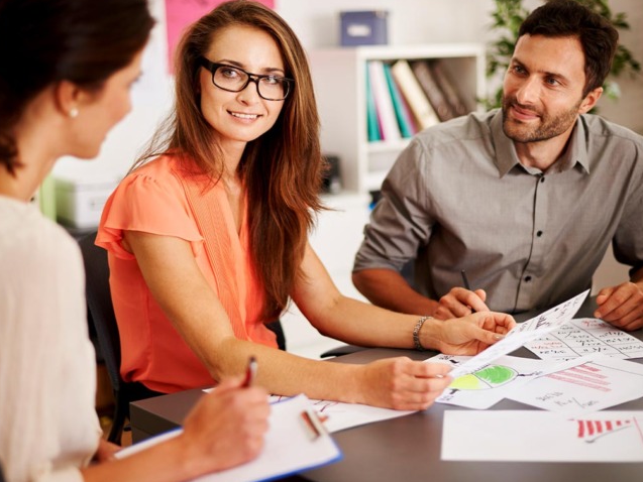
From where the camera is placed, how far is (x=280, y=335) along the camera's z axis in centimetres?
232

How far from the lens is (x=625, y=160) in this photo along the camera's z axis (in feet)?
7.87

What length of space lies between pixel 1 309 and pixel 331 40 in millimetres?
3541

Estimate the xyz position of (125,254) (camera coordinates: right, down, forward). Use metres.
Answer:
(-0.40, 0.03, 1.82)

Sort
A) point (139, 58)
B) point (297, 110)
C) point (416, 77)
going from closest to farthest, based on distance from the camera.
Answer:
point (139, 58) < point (297, 110) < point (416, 77)

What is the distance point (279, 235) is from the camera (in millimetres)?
1980

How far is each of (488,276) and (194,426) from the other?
1.39 metres

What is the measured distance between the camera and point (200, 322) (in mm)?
1603

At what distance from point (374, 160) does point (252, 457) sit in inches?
139

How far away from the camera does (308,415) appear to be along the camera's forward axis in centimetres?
125

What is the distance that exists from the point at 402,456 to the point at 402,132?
10.6ft

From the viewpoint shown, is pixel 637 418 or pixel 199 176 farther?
pixel 199 176

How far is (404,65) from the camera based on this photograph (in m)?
4.29

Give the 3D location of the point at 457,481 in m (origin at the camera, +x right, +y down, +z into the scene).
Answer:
(0.18, 0.32, 1.18)

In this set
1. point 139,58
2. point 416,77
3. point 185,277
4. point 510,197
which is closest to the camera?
point 139,58

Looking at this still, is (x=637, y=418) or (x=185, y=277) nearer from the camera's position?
(x=637, y=418)

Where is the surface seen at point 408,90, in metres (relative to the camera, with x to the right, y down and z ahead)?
(0.42, -0.74, 4.31)

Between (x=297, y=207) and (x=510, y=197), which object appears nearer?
(x=297, y=207)

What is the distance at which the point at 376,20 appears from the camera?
4153mm

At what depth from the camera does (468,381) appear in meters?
1.57

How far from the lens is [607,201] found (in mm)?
2391

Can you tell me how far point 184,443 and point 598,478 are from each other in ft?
1.82

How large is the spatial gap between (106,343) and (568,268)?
4.05 feet
